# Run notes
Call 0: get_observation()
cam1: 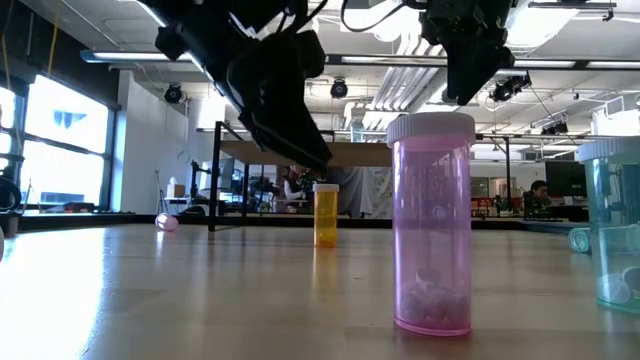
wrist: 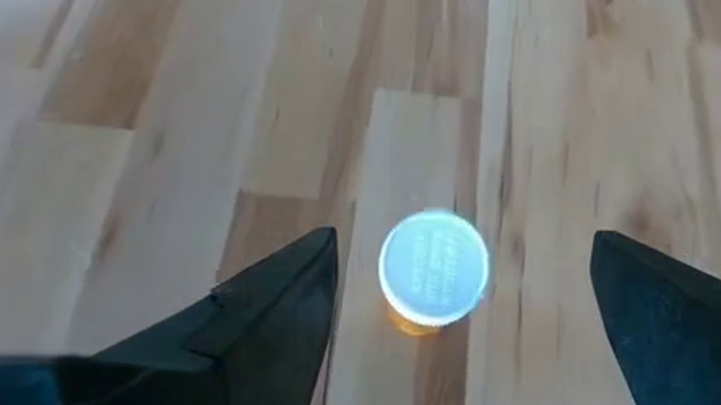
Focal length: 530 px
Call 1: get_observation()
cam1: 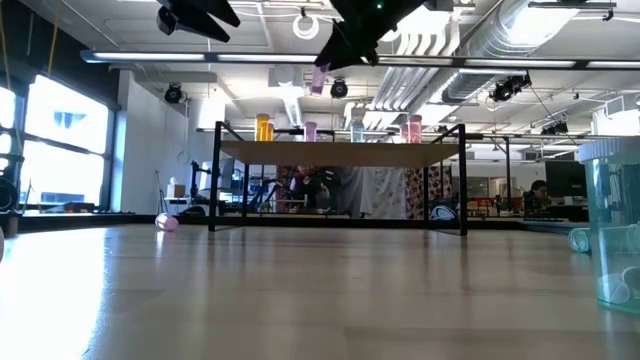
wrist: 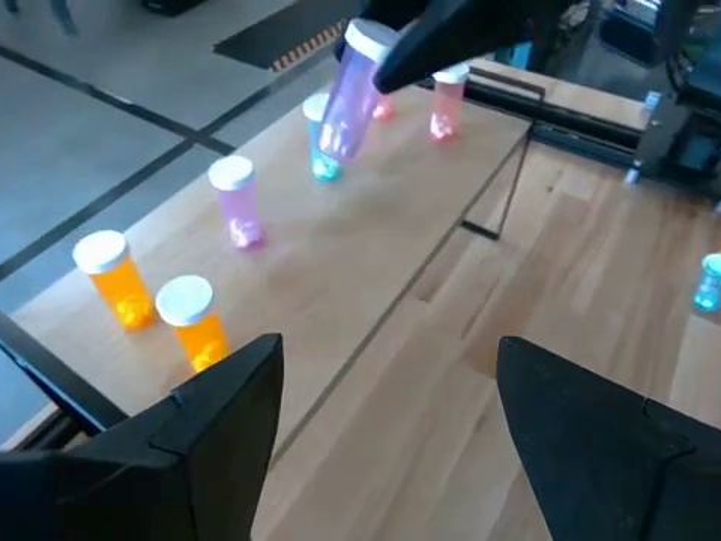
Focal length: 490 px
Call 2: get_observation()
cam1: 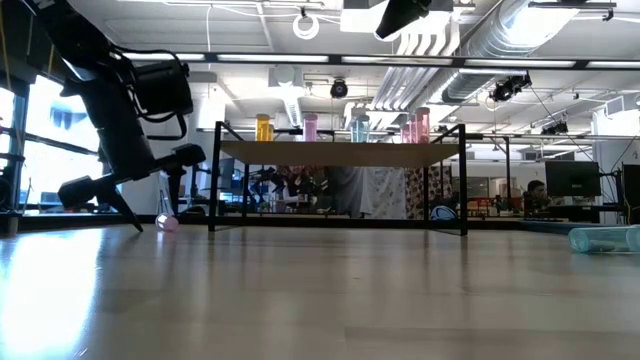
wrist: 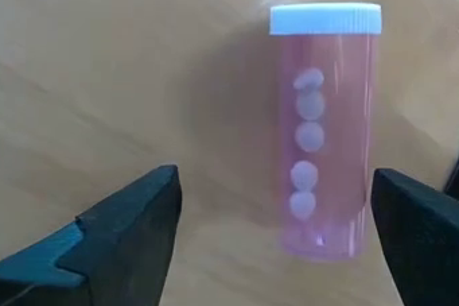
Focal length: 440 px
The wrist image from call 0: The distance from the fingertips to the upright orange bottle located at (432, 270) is 1.9 centimeters.
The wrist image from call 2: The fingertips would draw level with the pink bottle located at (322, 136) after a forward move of 0.5 centimeters.
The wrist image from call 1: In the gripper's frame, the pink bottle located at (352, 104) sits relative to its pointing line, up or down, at 5.3 centimeters up.
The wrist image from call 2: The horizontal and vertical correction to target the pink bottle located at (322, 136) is 1.0 centimeters right and 1.2 centimeters up.
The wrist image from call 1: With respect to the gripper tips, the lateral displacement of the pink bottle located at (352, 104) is 1.2 centimeters left.
